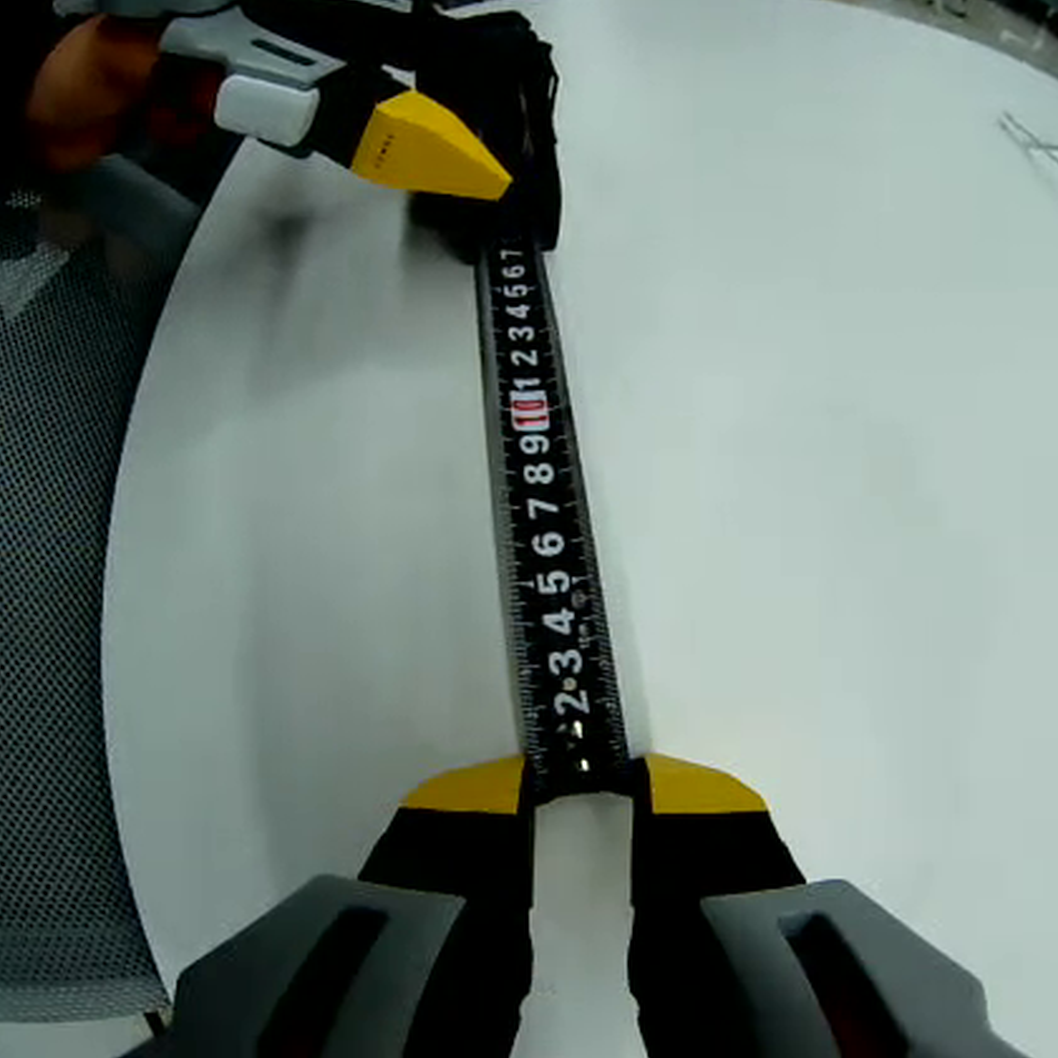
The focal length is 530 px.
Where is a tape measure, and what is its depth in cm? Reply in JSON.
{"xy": [575, 751], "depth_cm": 10.6}
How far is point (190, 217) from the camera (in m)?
0.246
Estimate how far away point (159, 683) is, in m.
0.135
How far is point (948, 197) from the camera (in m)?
0.185
